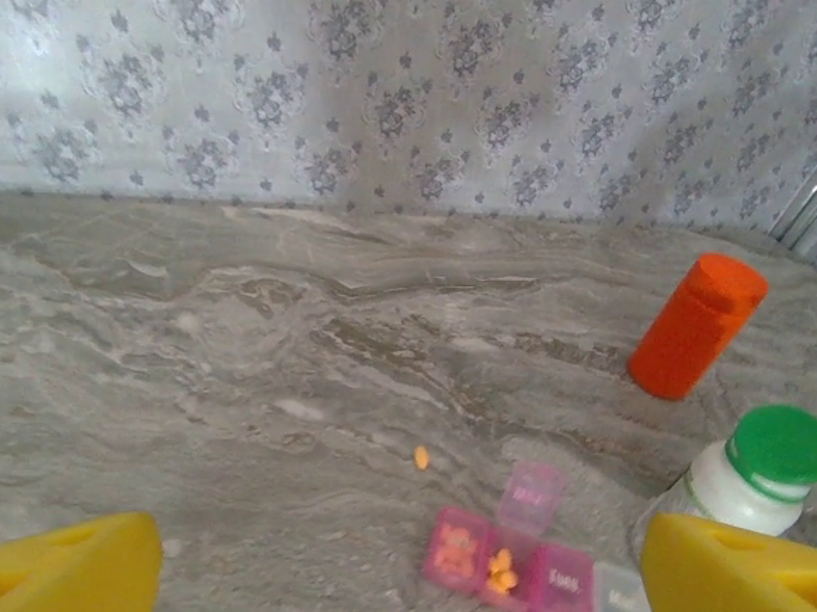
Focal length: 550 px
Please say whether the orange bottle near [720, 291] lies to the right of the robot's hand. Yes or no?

Yes

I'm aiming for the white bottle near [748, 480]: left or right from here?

Right

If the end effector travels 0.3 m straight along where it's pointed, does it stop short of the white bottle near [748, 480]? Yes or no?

No

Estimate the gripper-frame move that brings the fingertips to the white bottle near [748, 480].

Right: 0.165 m, down: 0.100 m, forward: 0.137 m

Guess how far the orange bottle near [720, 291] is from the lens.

Approximately 0.376 m

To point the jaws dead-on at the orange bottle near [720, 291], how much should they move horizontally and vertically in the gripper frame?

Right: 0.221 m, down: 0.061 m

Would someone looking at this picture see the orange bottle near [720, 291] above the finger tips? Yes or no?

Yes

